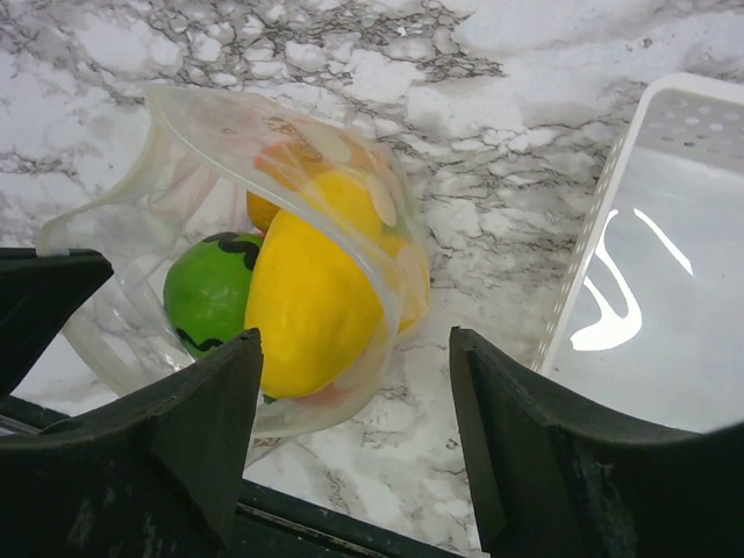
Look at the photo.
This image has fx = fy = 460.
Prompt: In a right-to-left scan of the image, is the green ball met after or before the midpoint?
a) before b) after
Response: b)

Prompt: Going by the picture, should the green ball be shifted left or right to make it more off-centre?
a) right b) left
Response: b)

